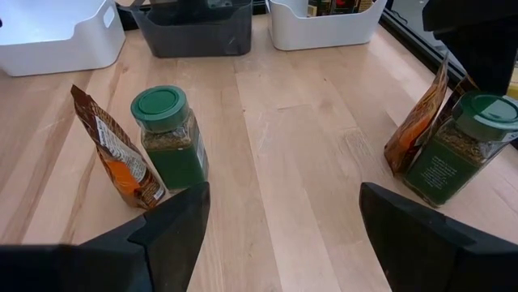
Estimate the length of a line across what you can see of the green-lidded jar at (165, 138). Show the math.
Real size ≈ 5.0 cm
Edge pixels: (143, 146), (198, 128)
Apparent size = √((198 - 143)² + (146 - 128)²) = 58 px
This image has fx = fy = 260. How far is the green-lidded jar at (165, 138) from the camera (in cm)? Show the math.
Distance from the camera = focal length · real size / apparent size = 260 · 5.0 / 58 = 22.4 cm
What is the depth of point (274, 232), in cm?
24.9
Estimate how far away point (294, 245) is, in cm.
24.0
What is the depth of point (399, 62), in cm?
42.7
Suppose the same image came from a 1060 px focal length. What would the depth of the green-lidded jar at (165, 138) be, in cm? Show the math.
Distance from the camera = focal length · real size / apparent size = 1060 · 5.0 / 58 = 91.4 cm
